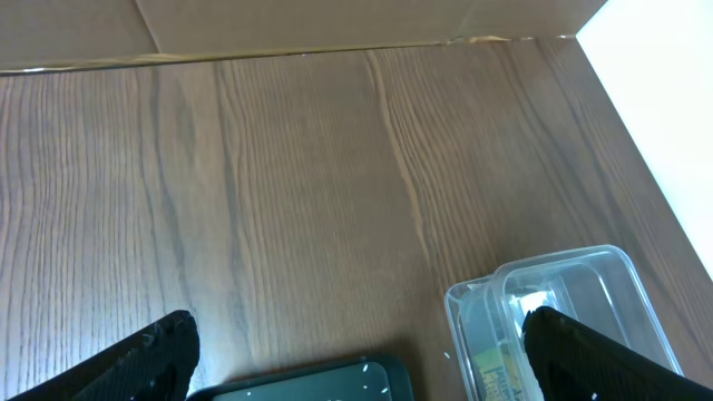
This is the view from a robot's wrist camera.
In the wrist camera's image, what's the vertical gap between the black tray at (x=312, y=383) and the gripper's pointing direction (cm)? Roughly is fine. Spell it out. Down by twenty-two centimetres.
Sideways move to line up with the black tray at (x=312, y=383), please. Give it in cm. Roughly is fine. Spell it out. Left by four centimetres.
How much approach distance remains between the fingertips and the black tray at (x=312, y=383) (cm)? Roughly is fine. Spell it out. Fifteen centimetres.
